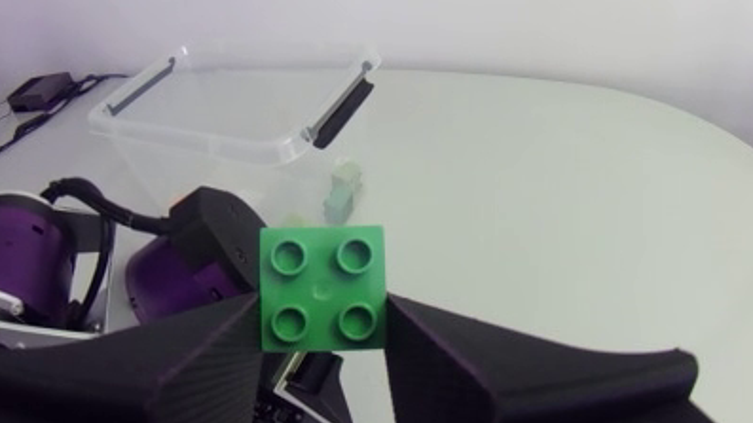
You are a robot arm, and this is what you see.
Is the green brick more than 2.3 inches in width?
Nope
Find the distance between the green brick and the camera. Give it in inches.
4.3 inches
